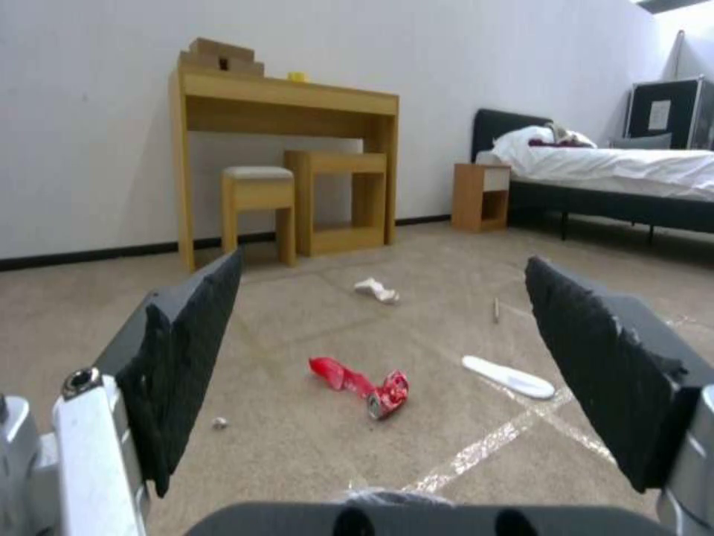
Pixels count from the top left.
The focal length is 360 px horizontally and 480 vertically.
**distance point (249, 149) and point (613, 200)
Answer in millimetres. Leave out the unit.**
2594

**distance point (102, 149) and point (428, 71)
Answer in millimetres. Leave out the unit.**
2464

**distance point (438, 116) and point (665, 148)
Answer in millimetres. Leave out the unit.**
3486

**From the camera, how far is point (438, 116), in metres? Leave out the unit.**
3.292

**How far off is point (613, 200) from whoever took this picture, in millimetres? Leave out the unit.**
2633

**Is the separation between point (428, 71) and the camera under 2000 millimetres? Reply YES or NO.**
NO.

